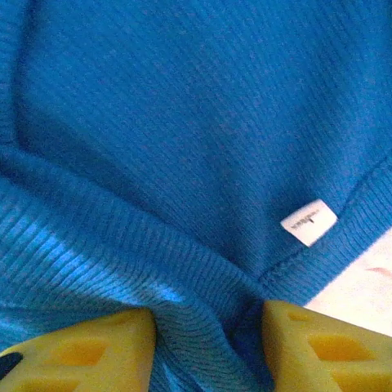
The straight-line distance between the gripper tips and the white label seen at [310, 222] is 4.1 cm.
